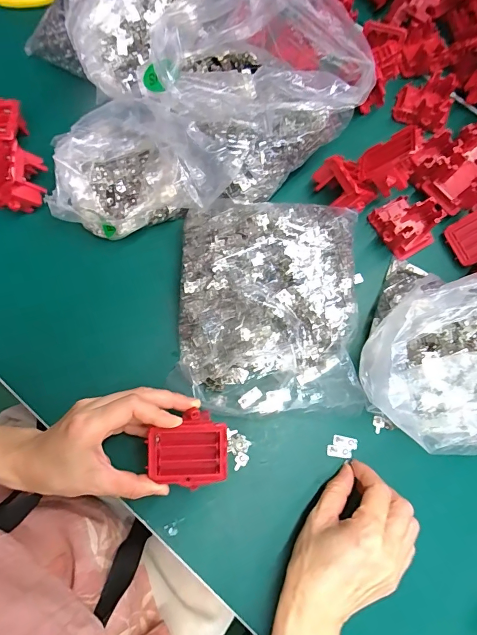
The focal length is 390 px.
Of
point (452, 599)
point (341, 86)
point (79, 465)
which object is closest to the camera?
point (79, 465)

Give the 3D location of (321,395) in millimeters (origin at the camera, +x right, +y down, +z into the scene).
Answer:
(78, 73, 361)

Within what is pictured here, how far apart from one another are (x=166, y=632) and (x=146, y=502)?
114 millimetres

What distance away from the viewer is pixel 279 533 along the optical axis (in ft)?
1.165

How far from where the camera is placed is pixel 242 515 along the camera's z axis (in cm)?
36.0

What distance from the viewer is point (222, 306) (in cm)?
37.5

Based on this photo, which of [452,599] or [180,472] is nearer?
[180,472]

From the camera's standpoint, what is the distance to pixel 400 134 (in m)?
0.415

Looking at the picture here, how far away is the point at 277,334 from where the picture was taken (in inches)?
15.20

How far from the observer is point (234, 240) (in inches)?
14.57

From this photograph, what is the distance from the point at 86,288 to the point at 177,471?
0.222 metres

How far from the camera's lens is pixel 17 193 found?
38.5 centimetres

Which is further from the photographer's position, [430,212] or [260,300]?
[430,212]

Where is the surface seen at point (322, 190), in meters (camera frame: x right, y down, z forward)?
(0.097, -0.147, 0.447)

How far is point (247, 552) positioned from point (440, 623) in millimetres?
205

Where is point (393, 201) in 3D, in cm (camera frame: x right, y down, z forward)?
(17.4, -13.0, 43.6)

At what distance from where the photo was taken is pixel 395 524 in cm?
31.0

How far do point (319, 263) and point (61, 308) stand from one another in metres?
0.279

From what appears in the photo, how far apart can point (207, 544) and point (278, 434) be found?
117 millimetres

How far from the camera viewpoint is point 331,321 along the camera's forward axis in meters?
0.383

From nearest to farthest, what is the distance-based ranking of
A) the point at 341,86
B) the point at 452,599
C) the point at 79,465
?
the point at 79,465 → the point at 341,86 → the point at 452,599

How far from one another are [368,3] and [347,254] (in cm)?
39.6
